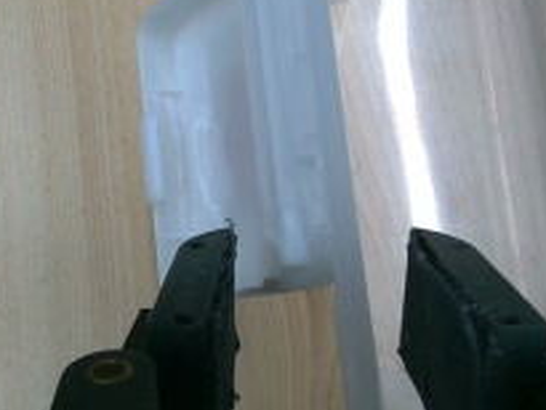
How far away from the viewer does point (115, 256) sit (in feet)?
0.60

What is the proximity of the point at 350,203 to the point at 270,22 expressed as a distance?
0.102ft

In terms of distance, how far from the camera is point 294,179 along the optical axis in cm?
8.8

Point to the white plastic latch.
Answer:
(243, 171)

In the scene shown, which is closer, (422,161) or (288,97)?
(288,97)

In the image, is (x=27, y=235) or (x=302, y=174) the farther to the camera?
(x=27, y=235)

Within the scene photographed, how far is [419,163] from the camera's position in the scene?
0.18 metres

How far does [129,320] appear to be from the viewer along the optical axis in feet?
0.59

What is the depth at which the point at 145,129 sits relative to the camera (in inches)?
5.45

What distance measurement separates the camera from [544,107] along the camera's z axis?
0.19 m

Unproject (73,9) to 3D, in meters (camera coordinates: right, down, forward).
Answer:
(-0.066, -0.065, 0.196)

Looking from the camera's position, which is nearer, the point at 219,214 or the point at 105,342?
the point at 219,214

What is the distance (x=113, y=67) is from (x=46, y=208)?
0.05 m

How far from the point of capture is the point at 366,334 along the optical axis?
86mm

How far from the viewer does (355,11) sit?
19.3cm

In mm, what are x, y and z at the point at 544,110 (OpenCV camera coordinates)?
(87, -30, 186)

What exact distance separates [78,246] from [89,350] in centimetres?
3.3

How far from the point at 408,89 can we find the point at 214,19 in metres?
0.08
